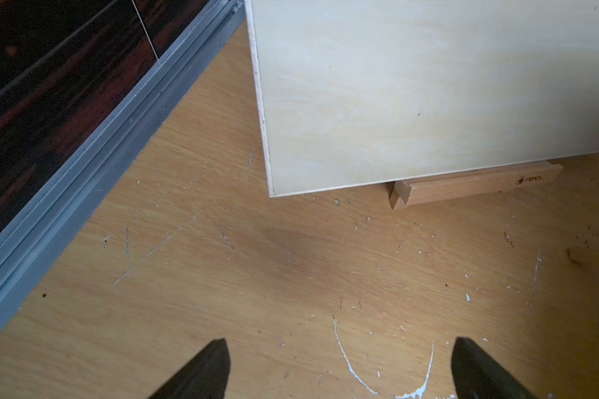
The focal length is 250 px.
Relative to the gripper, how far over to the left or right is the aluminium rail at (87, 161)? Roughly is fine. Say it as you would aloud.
Two hundred seventy-five millimetres left
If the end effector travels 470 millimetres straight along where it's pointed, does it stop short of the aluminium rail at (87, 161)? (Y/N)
N
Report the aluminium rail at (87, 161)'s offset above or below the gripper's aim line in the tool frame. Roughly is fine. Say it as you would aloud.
Eleven millimetres up
